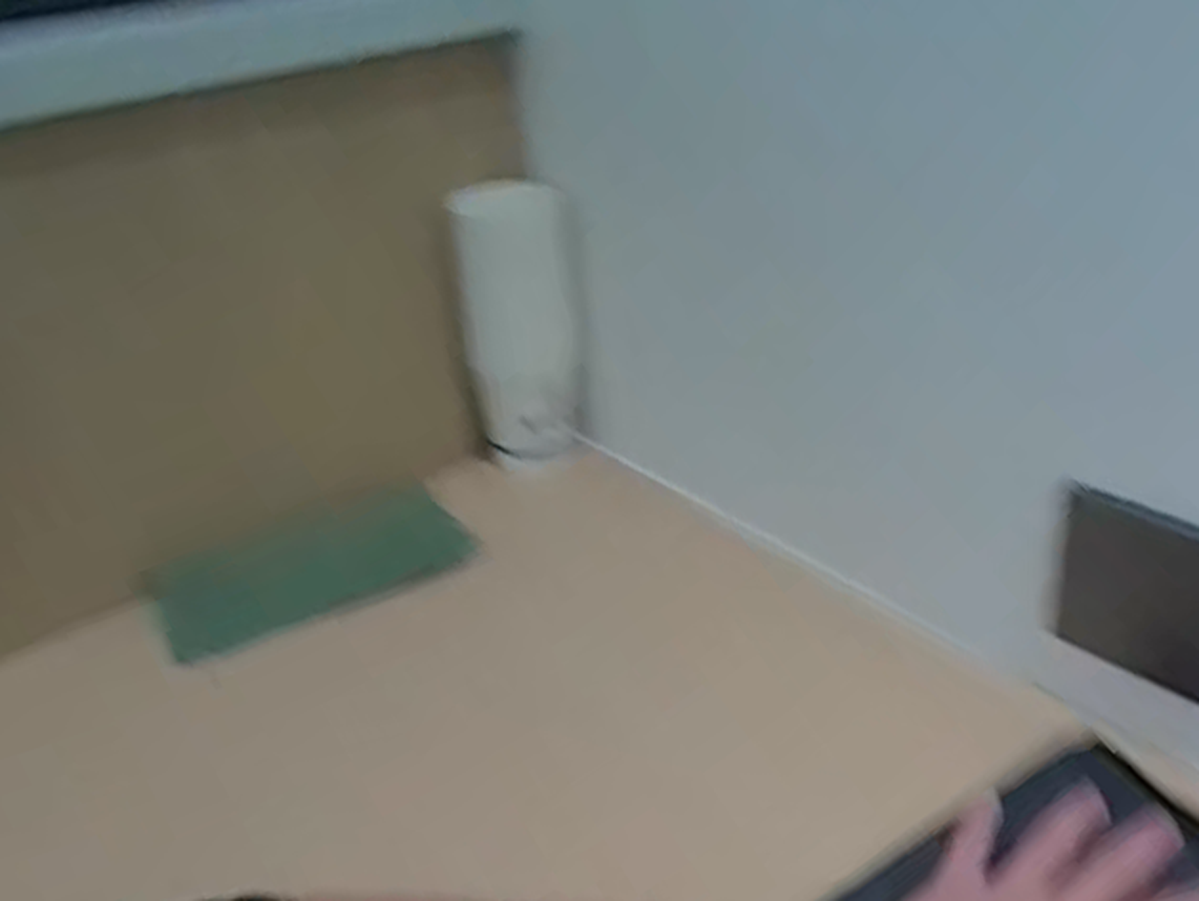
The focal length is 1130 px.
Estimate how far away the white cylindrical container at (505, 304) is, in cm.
78.8
